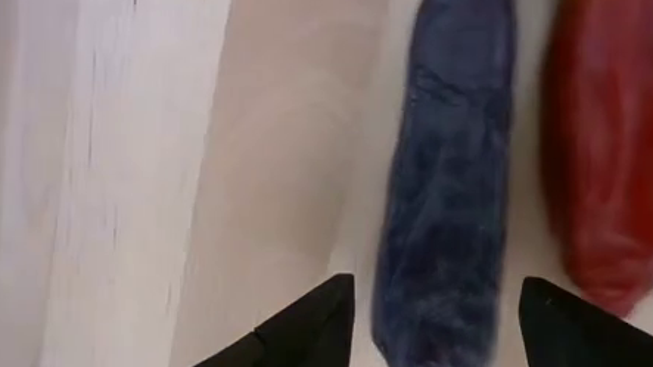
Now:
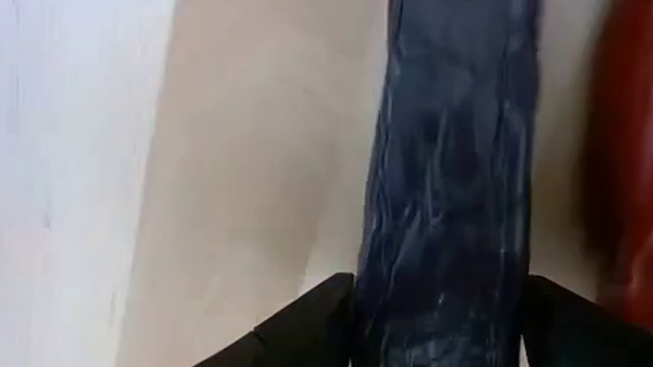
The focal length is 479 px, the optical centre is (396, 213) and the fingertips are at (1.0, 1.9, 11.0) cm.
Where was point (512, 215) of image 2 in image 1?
[492, 203]
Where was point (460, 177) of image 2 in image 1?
[457, 175]
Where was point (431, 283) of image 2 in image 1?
[433, 252]
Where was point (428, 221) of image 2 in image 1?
[433, 207]
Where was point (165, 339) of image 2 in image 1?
[214, 321]
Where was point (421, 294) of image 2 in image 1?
[426, 261]
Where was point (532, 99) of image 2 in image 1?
[508, 120]
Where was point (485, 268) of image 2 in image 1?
[472, 240]
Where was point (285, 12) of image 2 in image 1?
[311, 51]
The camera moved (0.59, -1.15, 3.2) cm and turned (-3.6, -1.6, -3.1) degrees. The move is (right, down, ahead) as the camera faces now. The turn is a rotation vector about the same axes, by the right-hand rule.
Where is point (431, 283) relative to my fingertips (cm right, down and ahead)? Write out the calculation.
In image 1: (433, 252)
Lens distortion: small
With the camera's turn undone = (433, 252) rotated by (3.6, 1.6, 3.1) degrees = (445, 224)
Disparity in y = 224 - 283 = -59 px
Pixels from centre = 224 - 213 = 11 px
Depth = (focal length · move down - pixels from centre · move ahead) / disparity = (479 · (-1.15) - 11 · 3.2) / (-59) = (-550.85 - 35.2) / (-59) = -586.05 / (-59) = 9.9 cm
Right of the camera = (x - centre x) · depth / focal length = (431 - 396) · 9.9 / 479 = 0.7 cm
Down from the camera = (y - centre y) · depth / focal length = (283 - 213) · 9.9 / 479 = 1.4 cm
From the fingertips = (right, down, depth) - fingertips = (0.7, 1.4, 9.9) - (1.0, 1.9, 11.0) = (-0.3, -0.5, -1.1) cm
Between the fingers? yes
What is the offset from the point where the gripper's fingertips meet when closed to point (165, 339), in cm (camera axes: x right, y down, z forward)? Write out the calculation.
In image 1: (214, 321)
Lens distortion: small
With the camera's turn undone = (214, 321) rotated by (3.6, 1.6, 3.1) degrees = (226, 279)
Disparity in x = 226 - 165 = 61 px
Pixels from centre = 226 - 396 = -170 px
Depth = (focal length · move right - pixels from centre · move ahead) / disparity = (479 · 0.59 - (-170) · 3.2) / 61 = (282.61 - (-544)) / 61 = 826.61 / 61 = 13.6 cm
Right of the camera = (x - centre x) · depth / focal length = (165 - 396) · 13.6 / 479 = -6.6 cm
Down from the camera = (y - centre y) · depth / focal length = (339 - 213) · 13.6 / 479 = 3.6 cm
From the fingertips = (right, down, depth) - fingertips = (-6.6, 3.6, 13.6) - (1.0, 1.9, 11.0) = (-7.6, 1.7, 2.6) cm
Between the fingers? no
